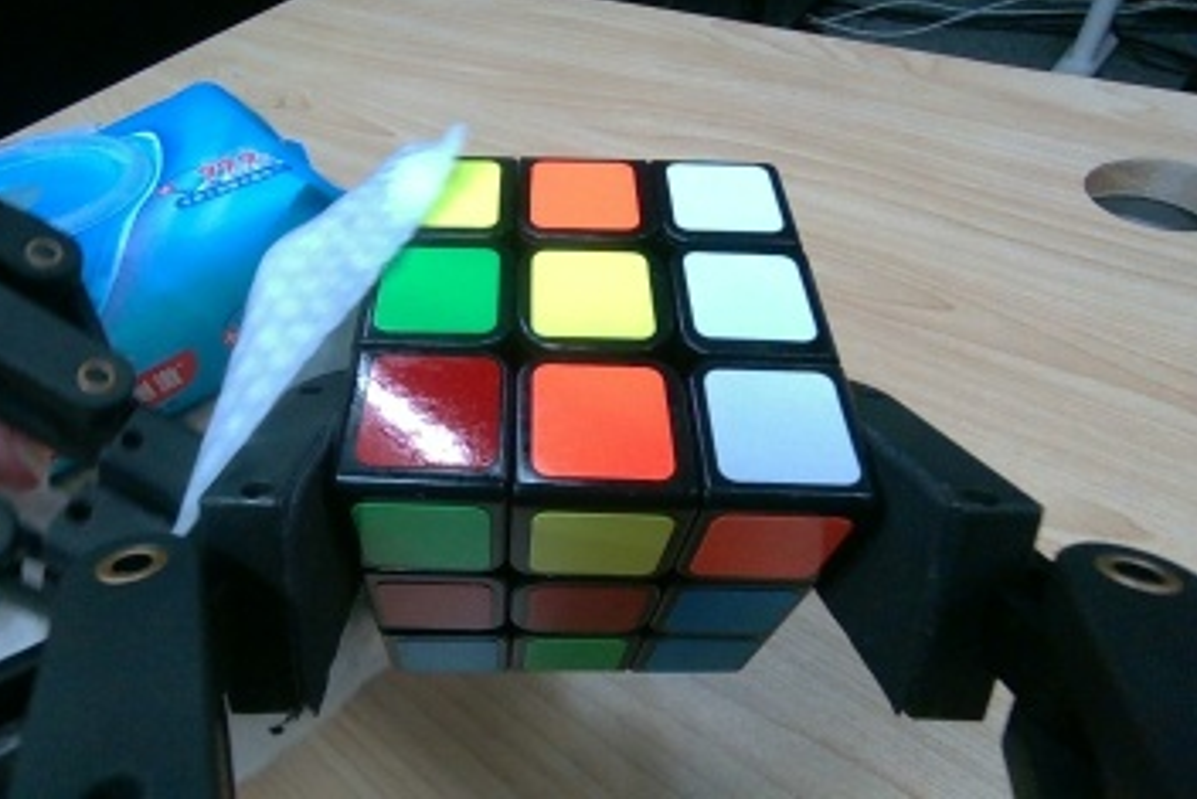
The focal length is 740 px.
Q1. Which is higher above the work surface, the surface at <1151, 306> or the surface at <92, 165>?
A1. the surface at <92, 165>

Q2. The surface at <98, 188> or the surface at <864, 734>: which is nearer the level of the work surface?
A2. the surface at <864, 734>

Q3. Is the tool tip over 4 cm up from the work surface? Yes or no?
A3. yes

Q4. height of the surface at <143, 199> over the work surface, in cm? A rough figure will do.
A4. about 7 cm

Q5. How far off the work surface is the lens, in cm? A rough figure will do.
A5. about 18 cm

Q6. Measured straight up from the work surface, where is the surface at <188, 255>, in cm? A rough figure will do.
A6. about 6 cm

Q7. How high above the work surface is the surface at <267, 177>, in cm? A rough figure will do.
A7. about 6 cm

